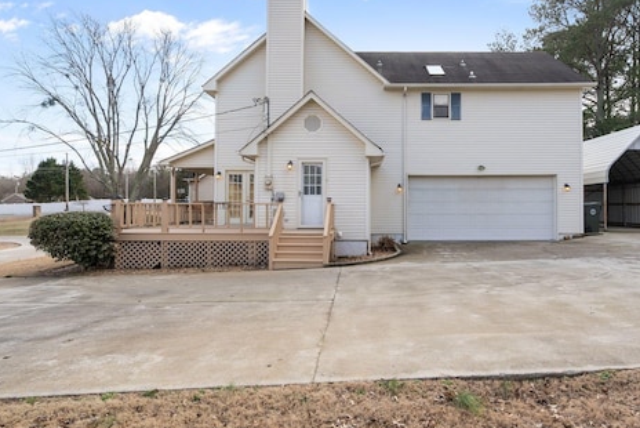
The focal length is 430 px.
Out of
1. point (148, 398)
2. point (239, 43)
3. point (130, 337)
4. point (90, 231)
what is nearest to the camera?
point (148, 398)

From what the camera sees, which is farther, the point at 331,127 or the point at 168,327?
the point at 331,127

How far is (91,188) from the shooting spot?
69157 mm

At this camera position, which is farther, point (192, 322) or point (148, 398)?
point (192, 322)

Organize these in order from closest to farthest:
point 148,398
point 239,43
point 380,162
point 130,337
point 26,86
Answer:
point 148,398 → point 130,337 → point 380,162 → point 239,43 → point 26,86

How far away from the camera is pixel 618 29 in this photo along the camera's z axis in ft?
81.8

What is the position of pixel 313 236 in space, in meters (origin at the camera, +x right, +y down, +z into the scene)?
(-0.14, 0.64, 11.96)

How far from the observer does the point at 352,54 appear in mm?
15274

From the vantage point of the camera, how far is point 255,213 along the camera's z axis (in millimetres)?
12978

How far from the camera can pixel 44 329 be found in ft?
20.1

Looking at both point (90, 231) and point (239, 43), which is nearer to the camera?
point (90, 231)

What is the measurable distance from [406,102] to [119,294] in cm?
1138

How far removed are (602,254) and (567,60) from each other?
1957 centimetres

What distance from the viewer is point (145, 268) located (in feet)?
39.7

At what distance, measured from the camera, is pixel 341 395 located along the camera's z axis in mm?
3406

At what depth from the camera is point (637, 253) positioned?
36.8 ft

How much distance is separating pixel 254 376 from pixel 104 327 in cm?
310

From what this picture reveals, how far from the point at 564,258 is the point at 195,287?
30.2 ft

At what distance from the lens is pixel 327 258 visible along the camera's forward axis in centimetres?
1144

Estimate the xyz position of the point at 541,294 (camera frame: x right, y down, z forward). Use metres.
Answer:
(3.67, 1.34, 6.71)

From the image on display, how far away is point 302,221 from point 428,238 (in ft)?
17.5

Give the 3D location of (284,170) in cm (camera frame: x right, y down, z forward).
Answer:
(-102, -131, 1305)

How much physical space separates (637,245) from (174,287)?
14.1m
